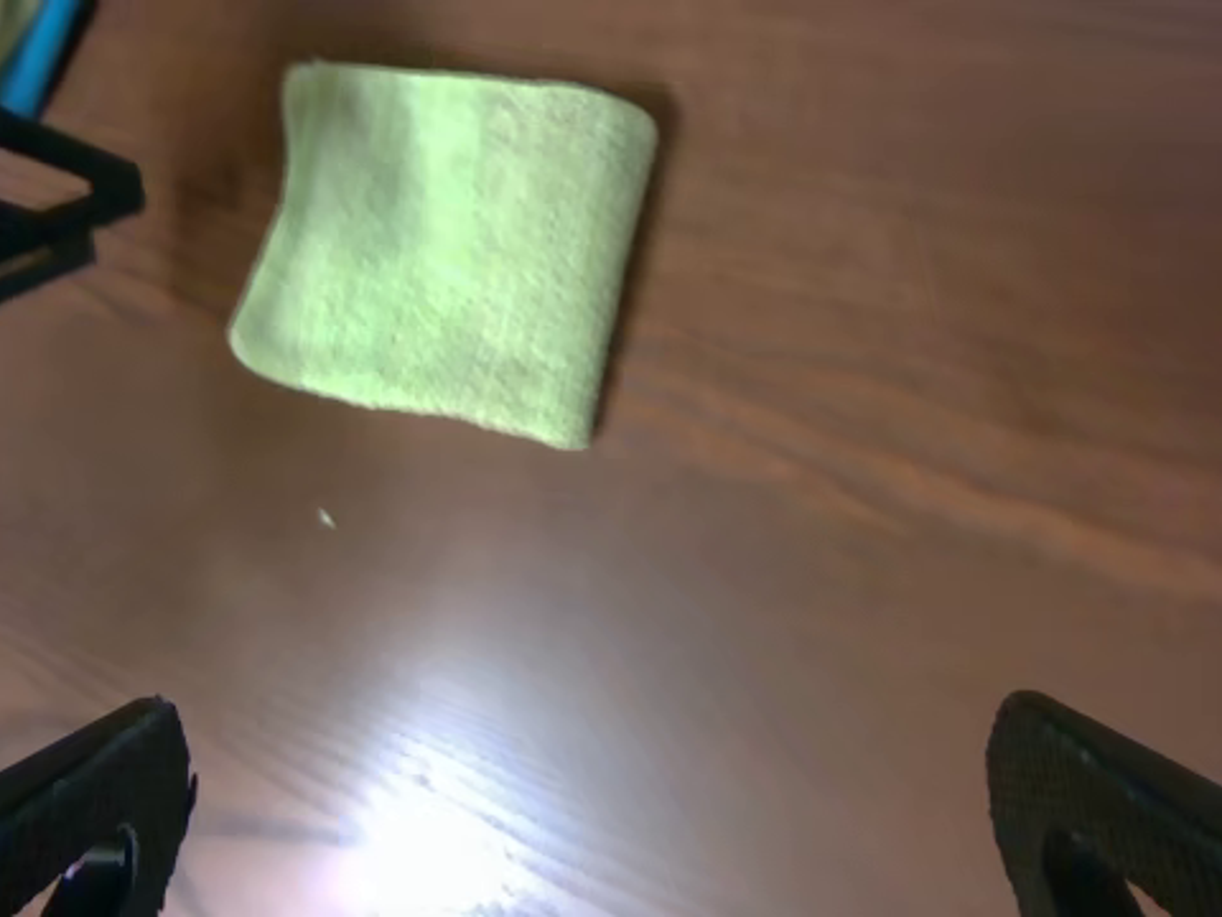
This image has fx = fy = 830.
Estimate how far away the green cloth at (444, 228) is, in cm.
31.4
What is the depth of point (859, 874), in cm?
29.2
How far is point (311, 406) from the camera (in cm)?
36.9
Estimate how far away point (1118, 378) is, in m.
0.288
